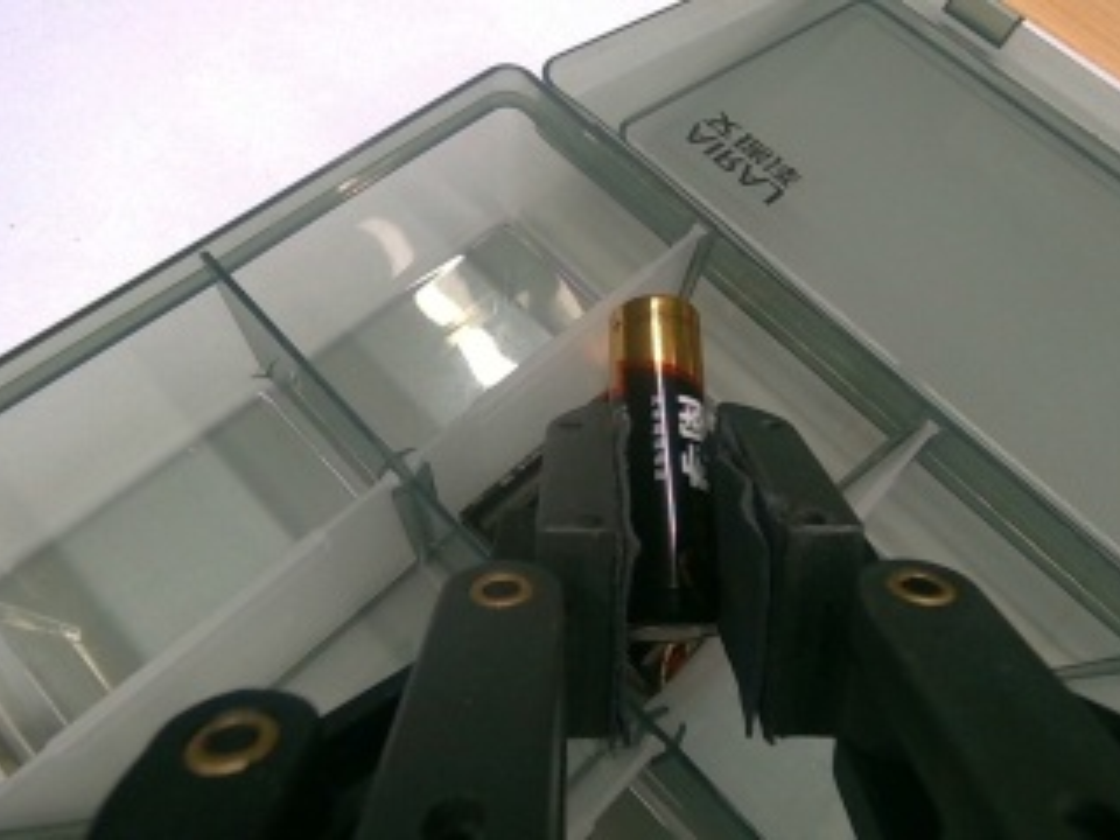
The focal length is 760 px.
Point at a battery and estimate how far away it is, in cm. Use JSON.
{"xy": [656, 393], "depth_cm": 9.2}
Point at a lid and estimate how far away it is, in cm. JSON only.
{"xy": [1079, 316], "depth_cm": 17.6}
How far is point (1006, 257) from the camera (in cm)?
17.9
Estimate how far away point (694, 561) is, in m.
0.086
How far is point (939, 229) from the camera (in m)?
0.178
